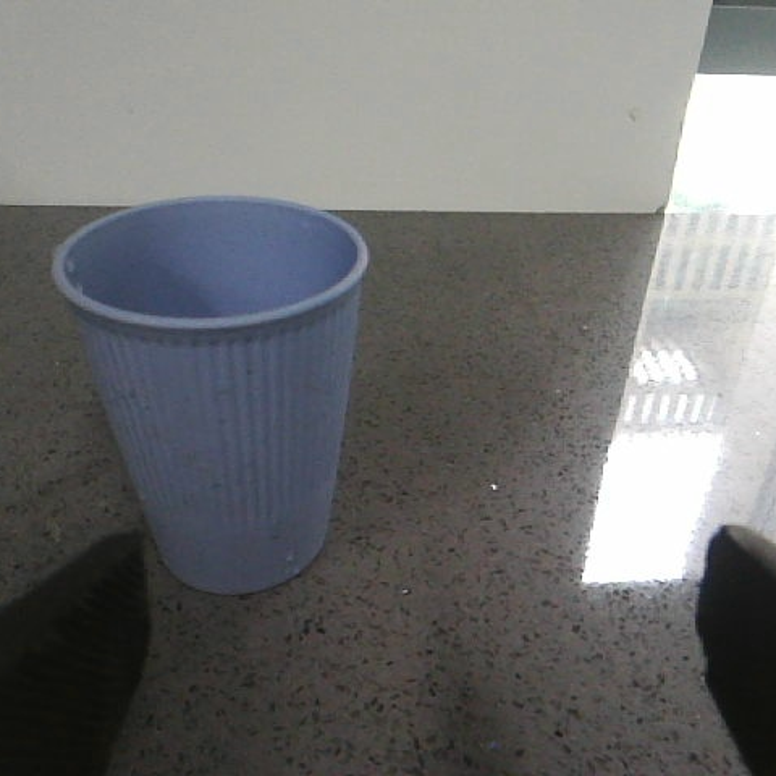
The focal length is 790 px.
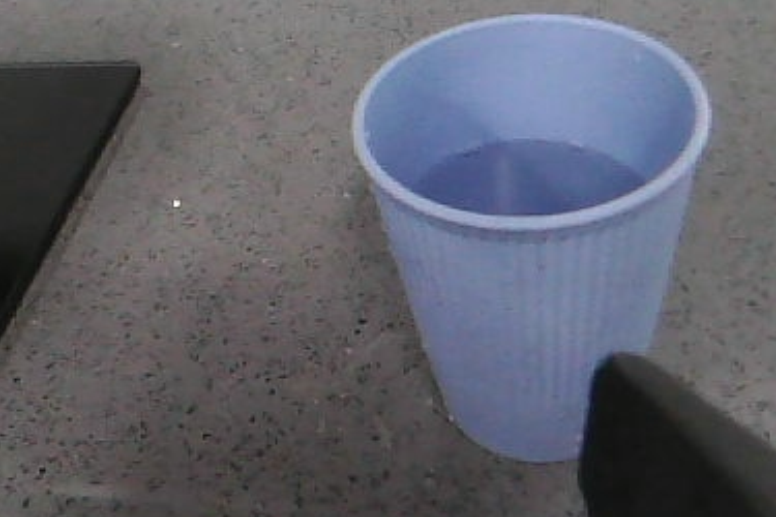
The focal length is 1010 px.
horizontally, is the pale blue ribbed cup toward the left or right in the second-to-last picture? Left.
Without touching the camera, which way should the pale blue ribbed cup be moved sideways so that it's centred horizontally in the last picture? Left.
